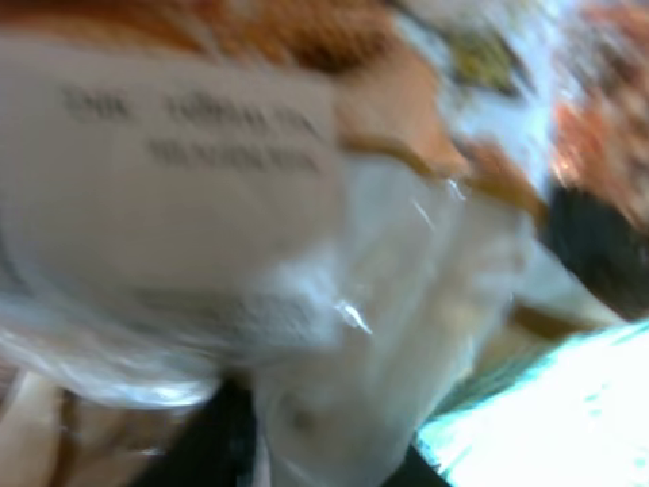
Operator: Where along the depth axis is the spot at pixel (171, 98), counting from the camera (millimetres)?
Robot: 61 millimetres.
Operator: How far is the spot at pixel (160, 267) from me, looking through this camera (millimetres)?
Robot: 66 millimetres.
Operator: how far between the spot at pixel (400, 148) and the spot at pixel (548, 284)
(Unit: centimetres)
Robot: 4.8 centimetres.
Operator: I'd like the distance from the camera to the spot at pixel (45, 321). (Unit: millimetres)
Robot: 73 millimetres.
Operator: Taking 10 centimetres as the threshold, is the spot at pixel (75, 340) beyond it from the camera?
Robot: No.
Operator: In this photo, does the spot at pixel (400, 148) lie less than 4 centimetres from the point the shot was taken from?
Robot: No.
